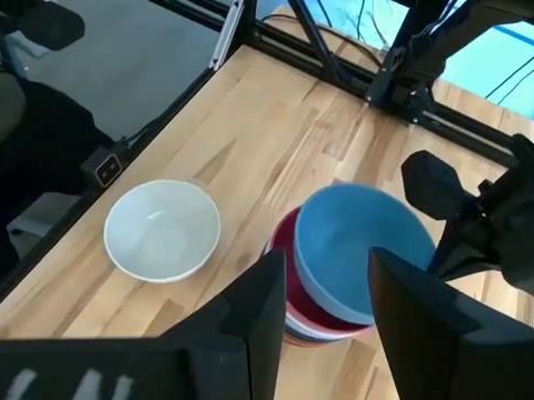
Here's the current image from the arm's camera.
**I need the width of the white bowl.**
150 mm.

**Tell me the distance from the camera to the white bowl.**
526 mm.

